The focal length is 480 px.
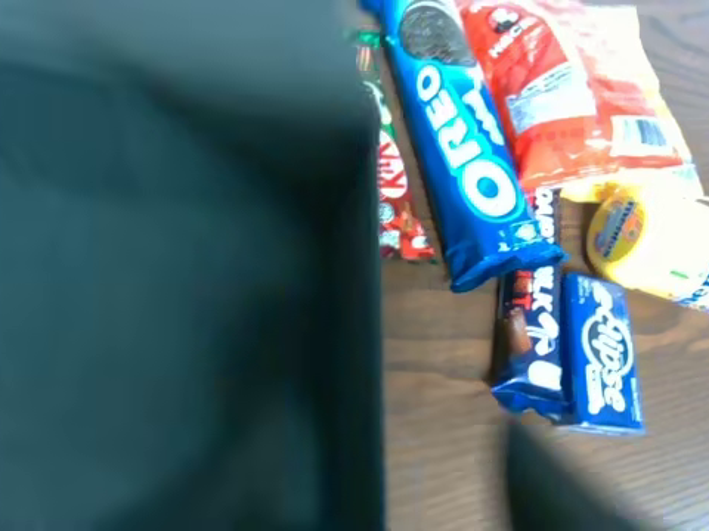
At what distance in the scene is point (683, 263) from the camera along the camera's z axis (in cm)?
23.5

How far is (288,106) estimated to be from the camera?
0.18 meters

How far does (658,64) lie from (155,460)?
451 millimetres

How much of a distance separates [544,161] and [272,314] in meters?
0.15

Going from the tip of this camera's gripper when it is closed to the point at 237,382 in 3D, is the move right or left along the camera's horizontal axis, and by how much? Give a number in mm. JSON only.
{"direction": "left", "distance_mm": 51}

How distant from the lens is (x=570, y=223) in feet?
0.93

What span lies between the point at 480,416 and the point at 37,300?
18.9 centimetres

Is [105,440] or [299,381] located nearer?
[105,440]

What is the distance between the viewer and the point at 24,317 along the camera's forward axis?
0.590 ft

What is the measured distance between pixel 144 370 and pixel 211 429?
0.03 m

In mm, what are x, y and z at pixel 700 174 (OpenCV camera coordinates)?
(262, -69, 345)

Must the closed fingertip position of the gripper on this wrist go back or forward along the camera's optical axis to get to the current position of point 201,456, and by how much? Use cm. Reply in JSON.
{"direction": "forward", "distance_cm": 8.6}

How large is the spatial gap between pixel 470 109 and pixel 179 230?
0.15 meters

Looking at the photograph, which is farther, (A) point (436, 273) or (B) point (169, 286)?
(A) point (436, 273)

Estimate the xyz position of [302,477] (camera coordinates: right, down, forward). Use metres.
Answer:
(-0.020, 0.083, 0.188)

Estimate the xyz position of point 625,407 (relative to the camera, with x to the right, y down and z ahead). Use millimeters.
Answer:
(129, 68, 220)

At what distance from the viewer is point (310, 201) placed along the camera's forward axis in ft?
0.70

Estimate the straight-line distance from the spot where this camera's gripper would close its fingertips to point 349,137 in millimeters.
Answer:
117

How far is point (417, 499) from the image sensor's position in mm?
199

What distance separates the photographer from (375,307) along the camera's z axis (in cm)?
13.8

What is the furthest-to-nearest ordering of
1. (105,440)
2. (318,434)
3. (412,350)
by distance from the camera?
(412,350)
(318,434)
(105,440)

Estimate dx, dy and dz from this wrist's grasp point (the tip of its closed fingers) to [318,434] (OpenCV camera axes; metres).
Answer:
(-0.019, 0.035, 0.101)

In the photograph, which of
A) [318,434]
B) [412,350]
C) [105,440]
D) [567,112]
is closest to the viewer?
[105,440]

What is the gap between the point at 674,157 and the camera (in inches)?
10.24

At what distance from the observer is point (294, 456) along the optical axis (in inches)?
7.50

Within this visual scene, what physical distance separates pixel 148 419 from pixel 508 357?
6.06 inches

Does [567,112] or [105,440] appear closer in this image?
[105,440]
